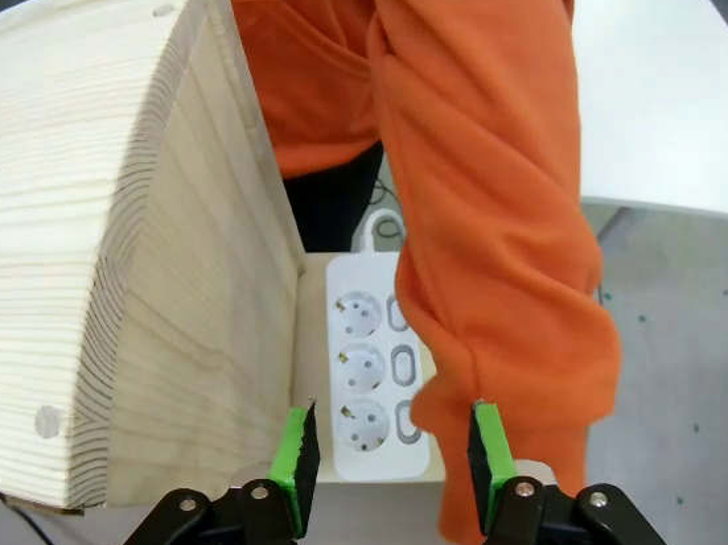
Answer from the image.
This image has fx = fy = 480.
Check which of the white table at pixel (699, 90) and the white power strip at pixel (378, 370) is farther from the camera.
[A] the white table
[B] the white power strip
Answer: A
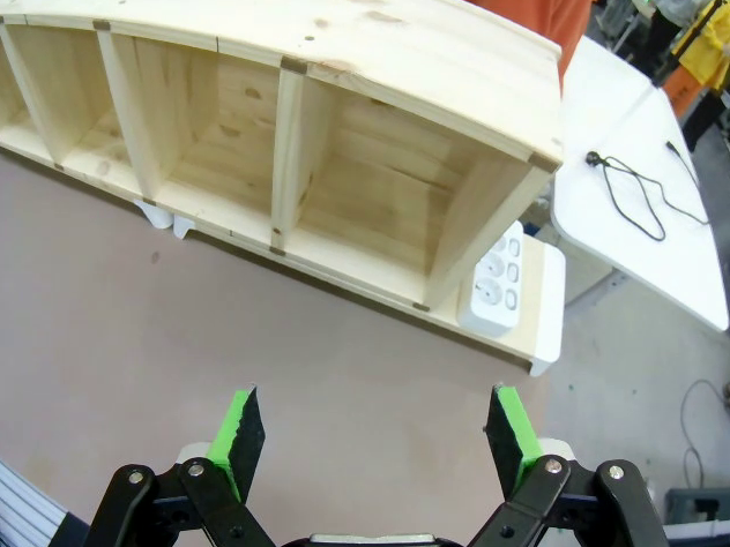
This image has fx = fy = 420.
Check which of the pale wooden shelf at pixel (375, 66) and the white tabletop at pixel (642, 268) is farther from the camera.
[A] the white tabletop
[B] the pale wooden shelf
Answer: A
